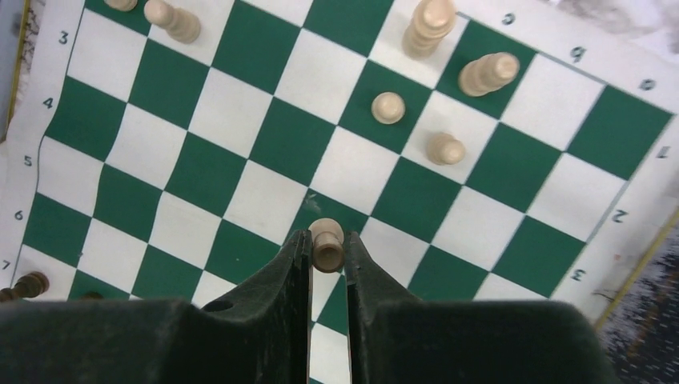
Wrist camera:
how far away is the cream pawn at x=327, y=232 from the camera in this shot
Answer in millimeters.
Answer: ~142mm.
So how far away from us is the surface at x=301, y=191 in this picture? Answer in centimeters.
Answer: ~19cm.
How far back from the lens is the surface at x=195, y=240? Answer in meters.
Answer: ~0.20m.
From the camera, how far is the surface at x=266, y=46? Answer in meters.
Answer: ~0.18m.
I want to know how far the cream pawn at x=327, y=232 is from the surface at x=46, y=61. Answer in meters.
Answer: ~0.19m.
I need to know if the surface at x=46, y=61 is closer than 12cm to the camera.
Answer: No.
